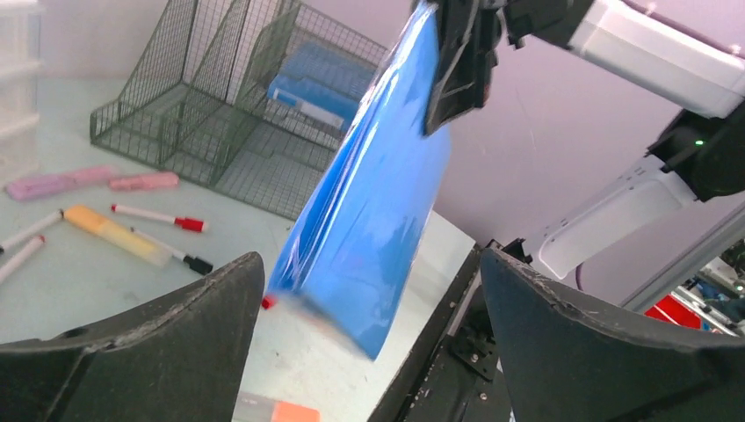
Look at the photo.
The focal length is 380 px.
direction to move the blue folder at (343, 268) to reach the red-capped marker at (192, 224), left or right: left
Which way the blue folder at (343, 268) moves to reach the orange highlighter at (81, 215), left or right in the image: left.
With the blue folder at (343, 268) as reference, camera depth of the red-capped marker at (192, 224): farther.
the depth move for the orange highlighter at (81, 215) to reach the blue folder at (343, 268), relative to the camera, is closer
